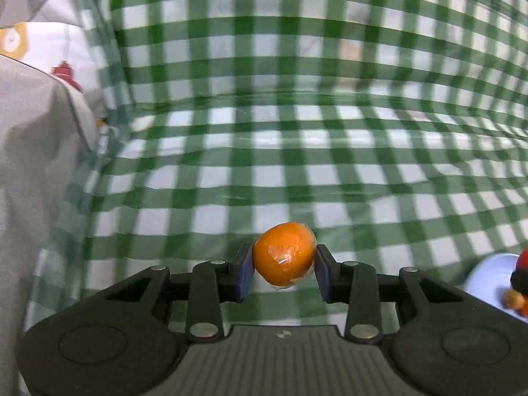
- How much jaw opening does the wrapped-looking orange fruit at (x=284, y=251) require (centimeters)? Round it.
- 4 cm
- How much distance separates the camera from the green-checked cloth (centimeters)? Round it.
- 40 cm
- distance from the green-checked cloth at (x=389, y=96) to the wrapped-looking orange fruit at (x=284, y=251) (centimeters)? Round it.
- 36 cm
